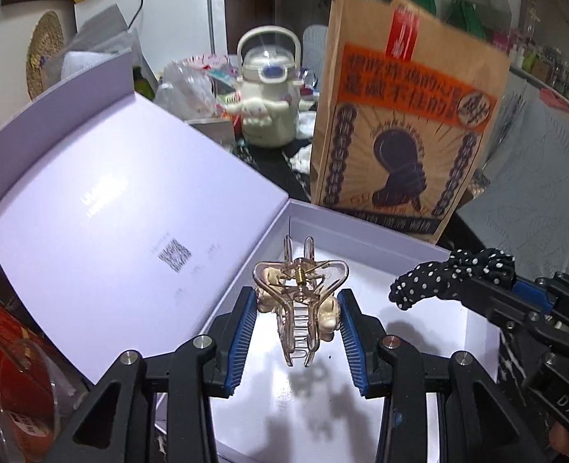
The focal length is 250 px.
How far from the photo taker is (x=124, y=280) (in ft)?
0.469

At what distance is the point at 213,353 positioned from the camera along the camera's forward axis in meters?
0.075

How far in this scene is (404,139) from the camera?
0.176m

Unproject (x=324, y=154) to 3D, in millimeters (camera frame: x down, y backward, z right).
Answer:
(-61, -192, 32)

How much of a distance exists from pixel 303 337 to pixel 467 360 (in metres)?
0.063

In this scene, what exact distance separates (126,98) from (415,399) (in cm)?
32.5

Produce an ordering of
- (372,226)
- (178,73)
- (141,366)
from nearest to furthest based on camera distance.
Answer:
1. (141,366)
2. (372,226)
3. (178,73)

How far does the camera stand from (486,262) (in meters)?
0.103

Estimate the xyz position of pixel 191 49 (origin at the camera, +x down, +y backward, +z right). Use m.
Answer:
(-0.584, -0.615, -0.307)

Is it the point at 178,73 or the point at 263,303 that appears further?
the point at 178,73

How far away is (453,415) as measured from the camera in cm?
4.4

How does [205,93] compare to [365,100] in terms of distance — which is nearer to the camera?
[365,100]

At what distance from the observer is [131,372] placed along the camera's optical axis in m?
0.059

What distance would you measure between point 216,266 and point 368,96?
166 mm

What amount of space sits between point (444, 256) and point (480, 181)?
1489 mm

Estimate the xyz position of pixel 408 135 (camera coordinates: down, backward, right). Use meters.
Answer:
(-0.077, -0.173, 0.099)

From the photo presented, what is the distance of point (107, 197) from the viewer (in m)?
0.160

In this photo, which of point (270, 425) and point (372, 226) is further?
point (372, 226)

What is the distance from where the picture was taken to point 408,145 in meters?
0.179

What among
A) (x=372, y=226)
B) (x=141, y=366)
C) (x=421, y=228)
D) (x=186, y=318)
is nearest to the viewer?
(x=141, y=366)

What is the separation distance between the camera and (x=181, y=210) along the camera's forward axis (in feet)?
0.599

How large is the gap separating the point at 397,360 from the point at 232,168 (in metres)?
0.201

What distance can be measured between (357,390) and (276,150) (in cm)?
35.5
